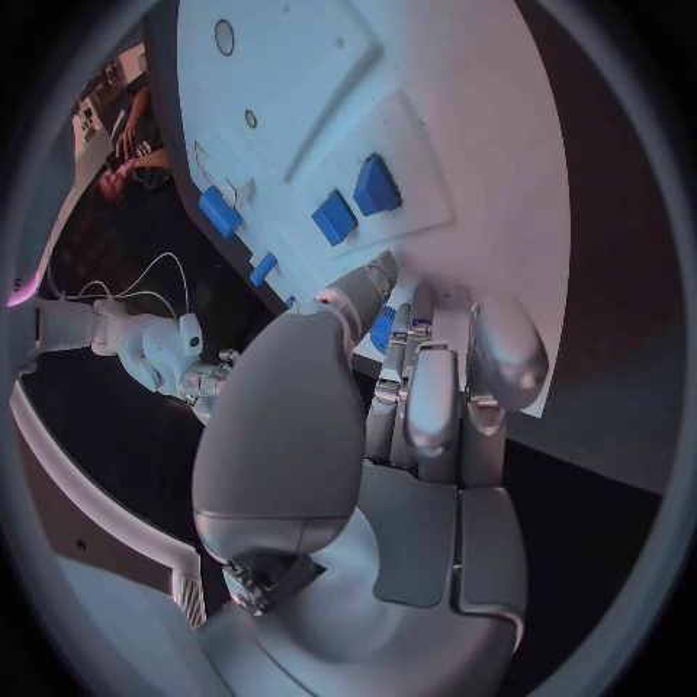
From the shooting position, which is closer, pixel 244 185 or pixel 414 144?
pixel 414 144

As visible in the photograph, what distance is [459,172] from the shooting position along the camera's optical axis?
6.5 cm

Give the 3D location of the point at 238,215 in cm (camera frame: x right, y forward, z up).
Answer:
(-15.8, 22.9, 15.3)

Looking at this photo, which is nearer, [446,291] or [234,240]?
[446,291]

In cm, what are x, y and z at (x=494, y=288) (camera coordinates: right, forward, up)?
(8.4, 9.7, 2.9)

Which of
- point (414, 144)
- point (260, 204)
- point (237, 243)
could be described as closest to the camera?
point (414, 144)

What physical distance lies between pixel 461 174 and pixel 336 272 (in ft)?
0.480

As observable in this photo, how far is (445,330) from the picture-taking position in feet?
0.512

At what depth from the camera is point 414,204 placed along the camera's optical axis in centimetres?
8.2

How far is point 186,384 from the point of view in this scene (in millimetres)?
273

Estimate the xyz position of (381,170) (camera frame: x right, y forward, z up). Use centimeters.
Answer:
(1.3, 7.4, 6.4)

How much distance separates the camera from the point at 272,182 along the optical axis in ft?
0.464

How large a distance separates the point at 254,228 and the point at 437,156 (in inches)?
9.82

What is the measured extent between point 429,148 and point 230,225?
265mm

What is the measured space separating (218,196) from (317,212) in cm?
21.8

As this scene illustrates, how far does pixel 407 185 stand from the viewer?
7.7cm

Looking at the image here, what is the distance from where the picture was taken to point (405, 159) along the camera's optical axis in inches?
2.67

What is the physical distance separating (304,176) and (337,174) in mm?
42

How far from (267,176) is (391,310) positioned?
14.8 centimetres

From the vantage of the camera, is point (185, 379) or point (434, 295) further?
point (185, 379)

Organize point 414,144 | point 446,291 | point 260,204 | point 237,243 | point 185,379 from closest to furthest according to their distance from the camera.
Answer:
1. point 414,144
2. point 446,291
3. point 260,204
4. point 185,379
5. point 237,243

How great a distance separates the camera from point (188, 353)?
0.281 m

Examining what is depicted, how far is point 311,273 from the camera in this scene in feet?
0.763
